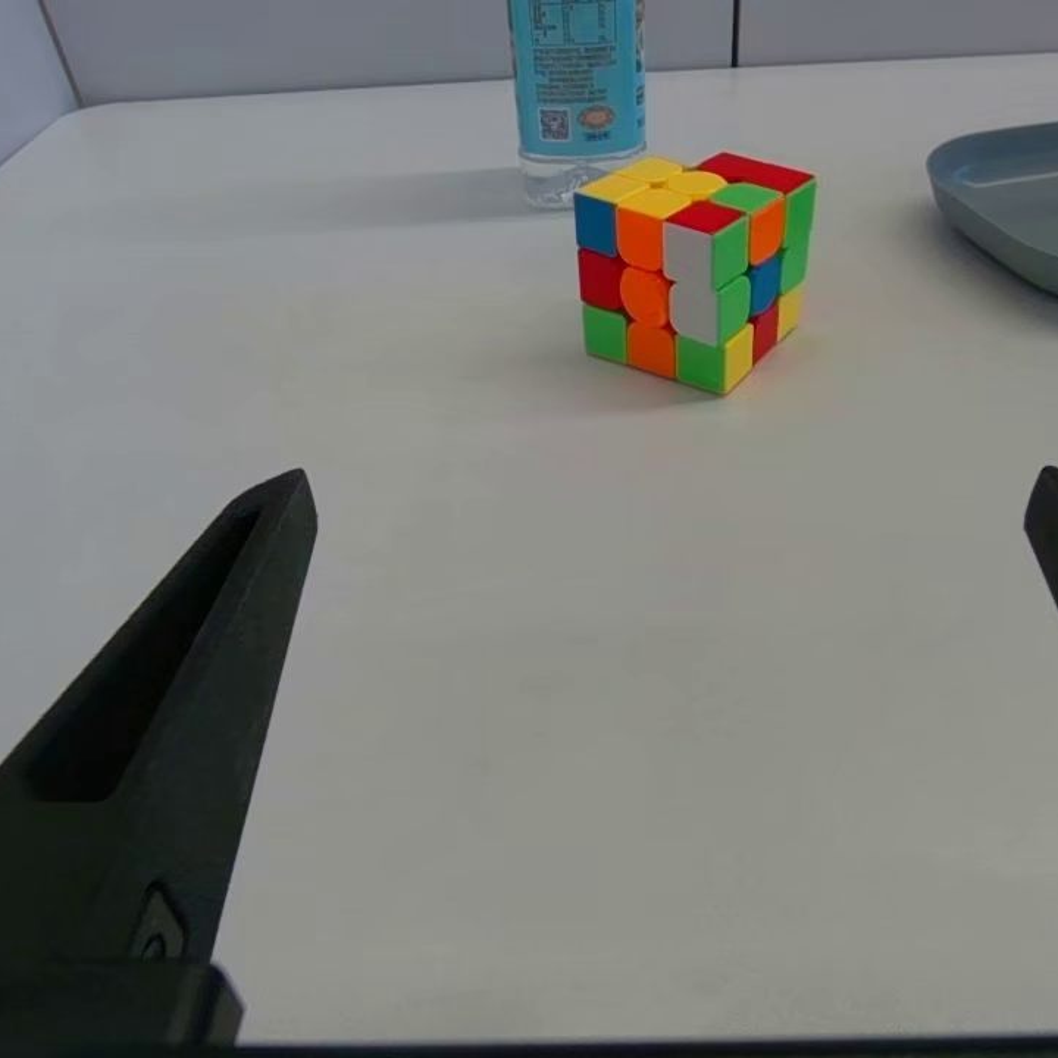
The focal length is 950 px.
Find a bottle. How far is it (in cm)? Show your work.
Position in the image: (581, 83)
Edges: (516, 104), (642, 102)
Apparent span = √((642 − 516)² + (104 − 102)²) = 126 px
Actual span ≈ 5.3 cm
Depth = focal length × actual span ÷ apparent span = 950 × 5.3 ÷ 126 = 40.0 cm
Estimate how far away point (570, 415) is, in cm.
30.6
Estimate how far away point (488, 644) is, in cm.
23.3
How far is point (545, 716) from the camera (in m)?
0.216
